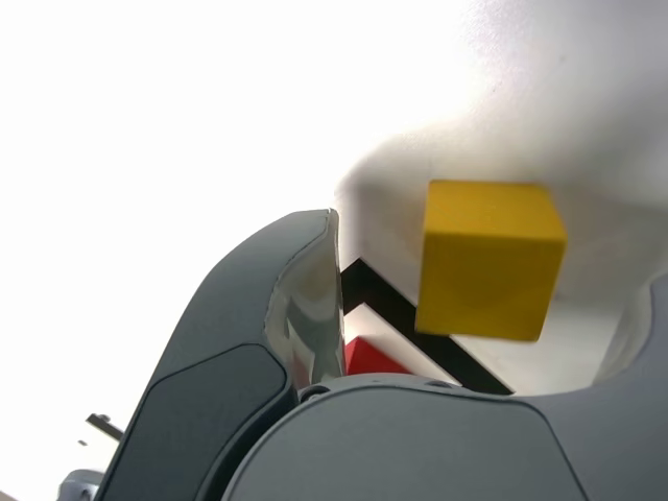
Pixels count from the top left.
[request] is the yellow cube at 495,235 over 2 centimeters wide
Return a boolean.
[reply] true
[request] The yellow cube at 495,235: how long? I need it in cm.
[reply] 5.4 centimeters
[request] Tell me the distance from the viewpoint to the yellow cube at 495,235. I need it in cm.
[reply] 11.6 centimeters
